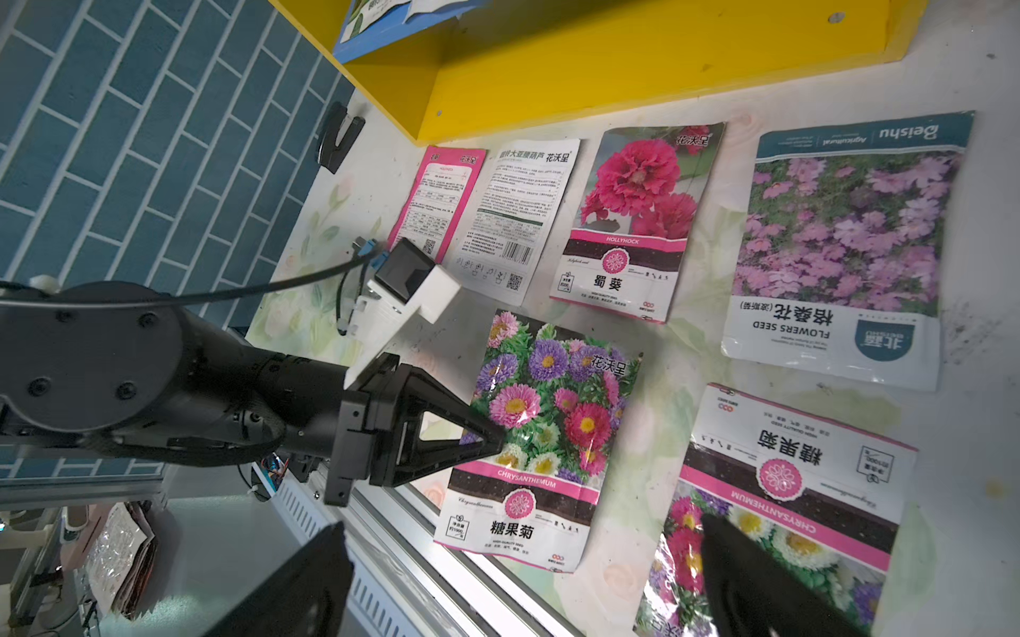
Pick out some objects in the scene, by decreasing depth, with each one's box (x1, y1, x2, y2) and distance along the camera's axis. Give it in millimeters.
- yellow shelf: [271, 0, 926, 145], 459 mm
- flower seed packet: [550, 123, 725, 323], 325 mm
- flower seed packet: [434, 311, 641, 573], 248 mm
- flower seed packet: [722, 111, 974, 391], 243 mm
- flower seed packet: [634, 384, 917, 637], 220 mm

